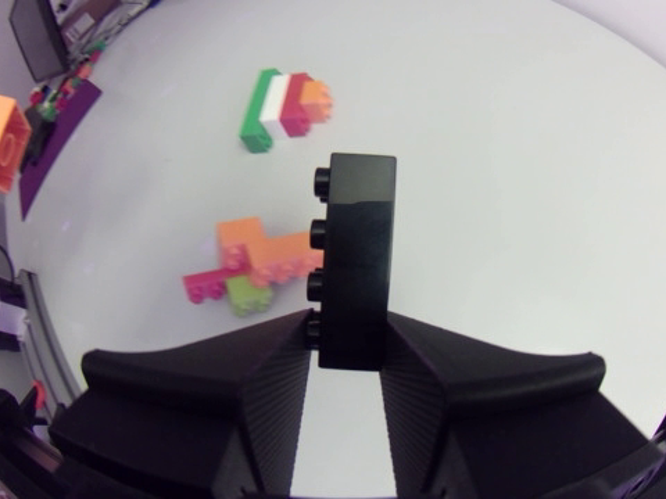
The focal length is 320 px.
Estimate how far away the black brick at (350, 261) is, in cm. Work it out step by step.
Physical span ≈ 2.2 cm
Opposite edges: (323, 260), (390, 264)
Span in pixels = √((390 − 323)² + (264 − 260)²) = 67 px
Distance = focal length × physical span / span in pixels = 320 × 2.2 / 67 = 10.5 cm
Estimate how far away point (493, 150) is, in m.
0.256
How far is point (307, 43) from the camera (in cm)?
35.5
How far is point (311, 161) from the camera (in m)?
0.286
